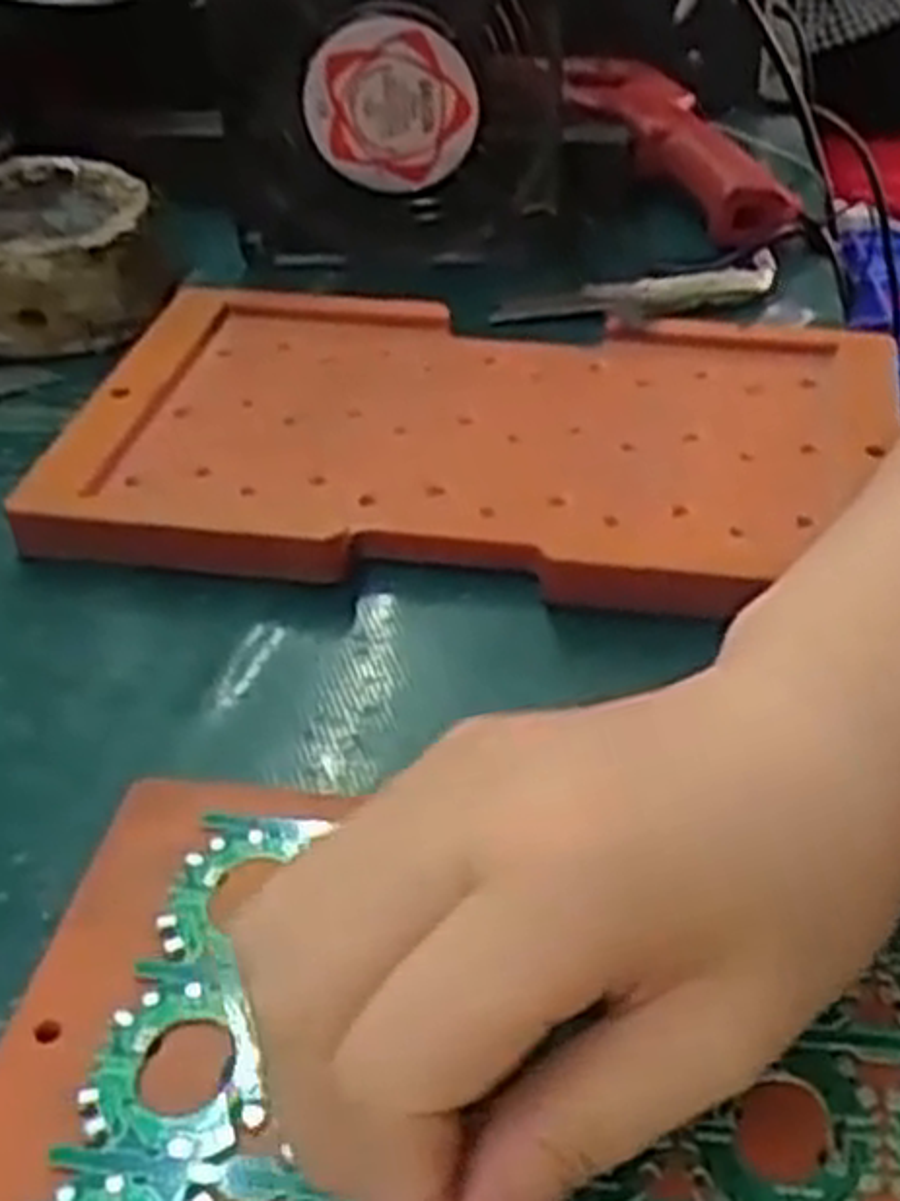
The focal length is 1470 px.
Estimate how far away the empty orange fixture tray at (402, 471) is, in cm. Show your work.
Opposite edges: (67, 422), (868, 477)
True size ~ 23.9 cm
Size in the image = sqrt((868 - 67)**2 + (477 - 422)**2) = 803 px
Depth = focal length * true size / size in the image = 1470 * 23.9 / 803 = 43.8 cm
